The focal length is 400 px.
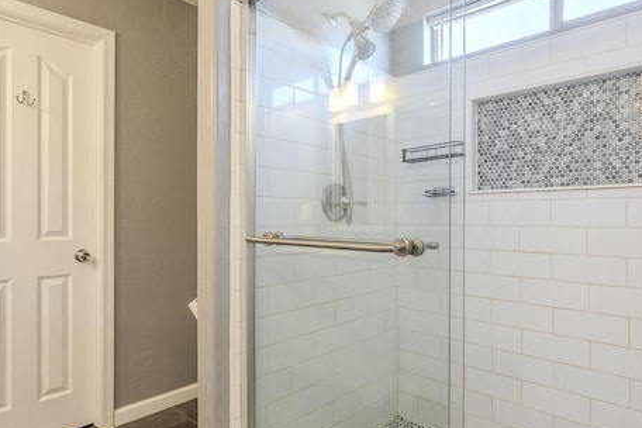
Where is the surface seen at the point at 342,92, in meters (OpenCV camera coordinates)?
(0.08, -0.45, 1.45)

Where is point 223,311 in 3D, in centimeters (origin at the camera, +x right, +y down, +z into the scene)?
(-34, 34, 140)

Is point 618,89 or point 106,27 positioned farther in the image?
point 106,27

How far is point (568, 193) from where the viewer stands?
165 centimetres

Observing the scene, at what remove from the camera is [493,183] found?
6.18ft

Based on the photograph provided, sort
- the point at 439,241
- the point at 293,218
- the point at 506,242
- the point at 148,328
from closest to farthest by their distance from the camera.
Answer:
the point at 439,241 → the point at 293,218 → the point at 506,242 → the point at 148,328

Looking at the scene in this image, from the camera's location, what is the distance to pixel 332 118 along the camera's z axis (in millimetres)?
1464

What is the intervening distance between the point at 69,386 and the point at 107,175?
1.07 m

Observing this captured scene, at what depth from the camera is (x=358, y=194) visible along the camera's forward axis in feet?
4.60

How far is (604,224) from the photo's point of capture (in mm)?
1552

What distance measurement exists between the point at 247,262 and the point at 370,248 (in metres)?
0.51

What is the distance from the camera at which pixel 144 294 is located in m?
2.20

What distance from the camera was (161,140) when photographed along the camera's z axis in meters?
2.26

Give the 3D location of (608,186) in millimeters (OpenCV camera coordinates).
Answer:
(1150, -109, 1545)

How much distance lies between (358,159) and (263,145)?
0.35 meters

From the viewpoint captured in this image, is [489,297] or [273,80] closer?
[273,80]

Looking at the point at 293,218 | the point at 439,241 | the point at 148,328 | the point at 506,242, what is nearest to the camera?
the point at 439,241

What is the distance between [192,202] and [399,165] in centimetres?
151

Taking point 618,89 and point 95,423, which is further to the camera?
point 95,423

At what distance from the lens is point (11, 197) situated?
6.02 feet

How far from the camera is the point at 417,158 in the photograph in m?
1.24

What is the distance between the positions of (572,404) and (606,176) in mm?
953

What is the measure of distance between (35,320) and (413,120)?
6.36 ft
